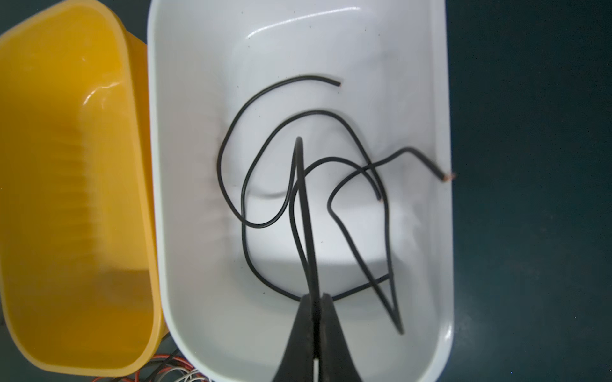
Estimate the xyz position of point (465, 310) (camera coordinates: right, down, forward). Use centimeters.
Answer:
(11.0, 8.3, 15.4)

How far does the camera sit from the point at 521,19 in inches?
5.65

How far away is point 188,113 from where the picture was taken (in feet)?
0.506

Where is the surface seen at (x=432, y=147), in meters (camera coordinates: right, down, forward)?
(0.060, -0.018, 0.106)

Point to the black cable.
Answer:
(303, 206)

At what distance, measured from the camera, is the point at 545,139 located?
0.463ft

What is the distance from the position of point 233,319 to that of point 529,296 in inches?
8.07

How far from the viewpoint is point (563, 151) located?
0.139 meters

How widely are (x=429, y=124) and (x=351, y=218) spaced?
87mm

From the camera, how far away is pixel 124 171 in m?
0.229

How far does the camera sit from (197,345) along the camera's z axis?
0.443ft

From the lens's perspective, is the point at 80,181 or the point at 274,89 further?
the point at 80,181

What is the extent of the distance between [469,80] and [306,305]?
17.4cm

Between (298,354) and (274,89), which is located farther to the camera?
(274,89)

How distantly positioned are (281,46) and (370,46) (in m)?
0.073

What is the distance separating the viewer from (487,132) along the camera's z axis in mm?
149

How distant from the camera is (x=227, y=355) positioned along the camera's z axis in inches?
5.34
